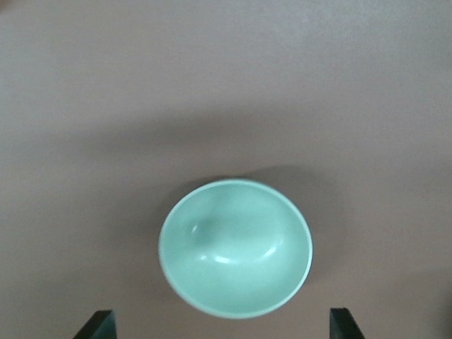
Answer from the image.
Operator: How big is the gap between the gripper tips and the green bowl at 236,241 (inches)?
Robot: approx. 8.2 inches
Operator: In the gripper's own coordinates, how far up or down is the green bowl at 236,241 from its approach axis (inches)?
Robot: down 1.0 inches
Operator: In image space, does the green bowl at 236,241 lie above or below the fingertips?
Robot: above
